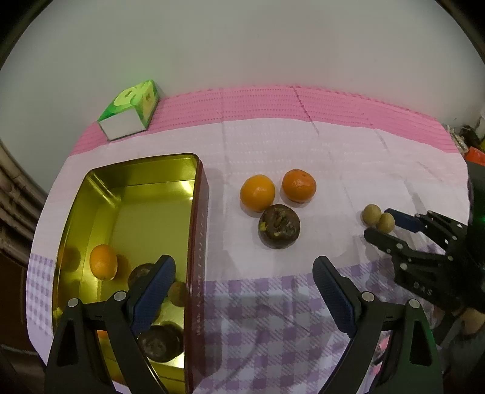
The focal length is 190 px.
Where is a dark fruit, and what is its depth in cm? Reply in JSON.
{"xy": [278, 227], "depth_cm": 17.0}
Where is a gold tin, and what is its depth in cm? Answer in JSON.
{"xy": [145, 207], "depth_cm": 21.2}
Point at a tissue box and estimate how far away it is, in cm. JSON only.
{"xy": [128, 115], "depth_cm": 26.3}
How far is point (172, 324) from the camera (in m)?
0.143
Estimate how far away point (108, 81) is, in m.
0.285
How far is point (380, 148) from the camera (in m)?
0.260
